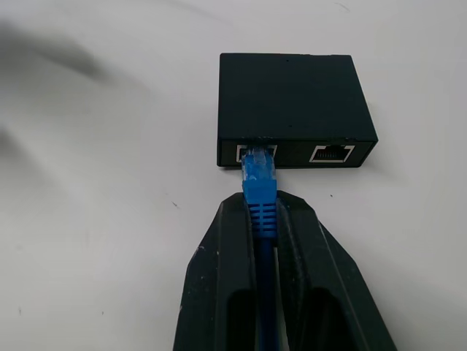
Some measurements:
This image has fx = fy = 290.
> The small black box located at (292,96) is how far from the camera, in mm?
The depth is 106 mm.
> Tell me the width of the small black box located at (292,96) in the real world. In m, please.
Around 0.054 m across.
